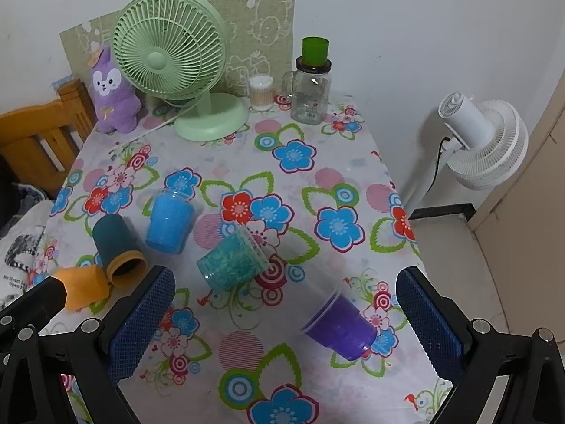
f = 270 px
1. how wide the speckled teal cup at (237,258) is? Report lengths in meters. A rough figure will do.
Roughly 0.06 m.
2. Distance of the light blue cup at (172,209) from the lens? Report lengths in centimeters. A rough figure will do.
Close to 36 cm.
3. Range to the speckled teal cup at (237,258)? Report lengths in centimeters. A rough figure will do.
Maybe 32 cm.
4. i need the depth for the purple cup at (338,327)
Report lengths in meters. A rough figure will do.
About 0.26 m.
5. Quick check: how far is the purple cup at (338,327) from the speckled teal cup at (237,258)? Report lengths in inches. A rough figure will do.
Roughly 6 in.
